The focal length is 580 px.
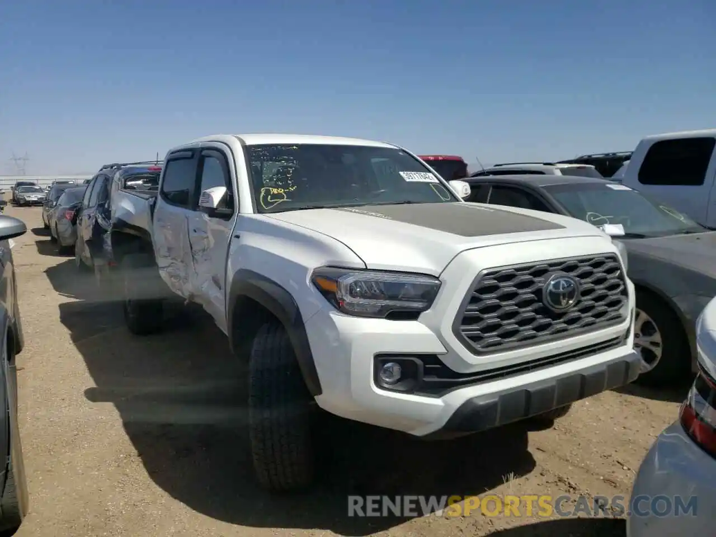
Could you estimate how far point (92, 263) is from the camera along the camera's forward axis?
27.5ft

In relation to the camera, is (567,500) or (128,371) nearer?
(567,500)

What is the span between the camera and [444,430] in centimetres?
247

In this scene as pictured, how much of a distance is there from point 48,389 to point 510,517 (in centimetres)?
366

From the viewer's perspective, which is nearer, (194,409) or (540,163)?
(194,409)

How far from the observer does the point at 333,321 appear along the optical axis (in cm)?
249

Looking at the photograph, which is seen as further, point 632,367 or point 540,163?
point 540,163

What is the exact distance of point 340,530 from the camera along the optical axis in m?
2.79

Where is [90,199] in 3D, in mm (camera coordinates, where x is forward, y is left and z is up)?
(9656, 4485, 1151)

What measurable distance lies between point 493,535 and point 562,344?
96 centimetres

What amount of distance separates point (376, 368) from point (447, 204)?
187cm

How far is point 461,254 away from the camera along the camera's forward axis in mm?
2543

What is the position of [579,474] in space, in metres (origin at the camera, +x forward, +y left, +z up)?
(3.23, -1.25, -1.16)

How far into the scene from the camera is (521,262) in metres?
2.61

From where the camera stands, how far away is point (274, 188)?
148 inches

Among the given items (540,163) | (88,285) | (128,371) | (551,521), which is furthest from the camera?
(540,163)

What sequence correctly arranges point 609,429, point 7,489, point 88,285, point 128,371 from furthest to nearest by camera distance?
point 88,285 → point 128,371 → point 609,429 → point 7,489

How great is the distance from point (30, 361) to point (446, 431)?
4425 mm

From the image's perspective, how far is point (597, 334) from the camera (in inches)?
113

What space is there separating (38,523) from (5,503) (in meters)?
0.68

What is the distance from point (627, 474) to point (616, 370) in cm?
76

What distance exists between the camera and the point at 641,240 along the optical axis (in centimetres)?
455

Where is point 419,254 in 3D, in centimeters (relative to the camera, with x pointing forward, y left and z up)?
(261, -28, 6)
